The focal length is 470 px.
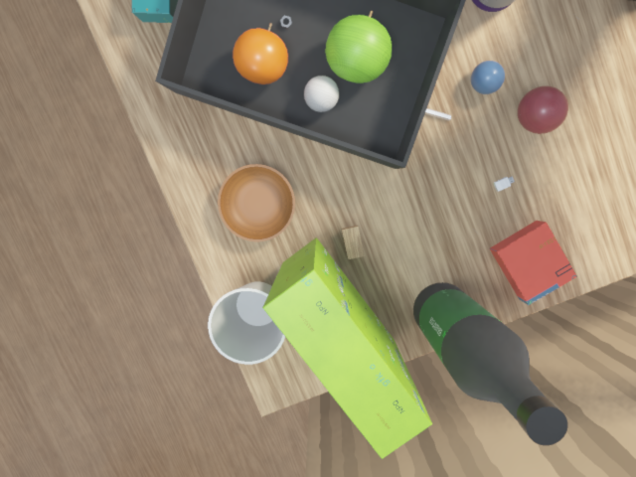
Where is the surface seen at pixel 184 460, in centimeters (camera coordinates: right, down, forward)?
(-41.4, 68.8, 145.3)

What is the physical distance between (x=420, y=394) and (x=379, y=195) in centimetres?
47.3

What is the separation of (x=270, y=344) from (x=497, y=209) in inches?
13.46

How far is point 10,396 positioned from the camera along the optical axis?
143.0 centimetres

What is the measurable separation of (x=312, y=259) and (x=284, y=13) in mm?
329

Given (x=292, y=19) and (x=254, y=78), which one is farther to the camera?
(x=292, y=19)

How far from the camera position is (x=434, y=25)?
58.7 cm

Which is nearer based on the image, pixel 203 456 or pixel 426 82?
pixel 426 82

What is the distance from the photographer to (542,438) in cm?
33.9

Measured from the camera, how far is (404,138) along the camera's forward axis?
1.914 ft

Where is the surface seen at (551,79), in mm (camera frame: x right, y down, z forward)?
(297, -203, 597)

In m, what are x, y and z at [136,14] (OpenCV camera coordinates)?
(-0.218, -0.269, 0.562)

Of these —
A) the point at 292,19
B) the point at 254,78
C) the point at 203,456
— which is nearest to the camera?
the point at 254,78

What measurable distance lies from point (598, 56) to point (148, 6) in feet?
1.83

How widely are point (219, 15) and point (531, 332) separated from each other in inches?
32.60

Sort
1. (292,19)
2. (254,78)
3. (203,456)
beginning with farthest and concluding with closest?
(203,456) > (292,19) > (254,78)

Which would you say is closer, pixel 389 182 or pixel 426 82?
pixel 426 82

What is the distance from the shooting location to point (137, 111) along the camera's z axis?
0.61m

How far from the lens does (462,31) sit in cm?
59.0

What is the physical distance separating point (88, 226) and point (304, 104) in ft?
3.31

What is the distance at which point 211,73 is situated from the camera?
59.6 centimetres

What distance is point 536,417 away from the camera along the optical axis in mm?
337

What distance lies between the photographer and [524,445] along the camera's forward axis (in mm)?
662
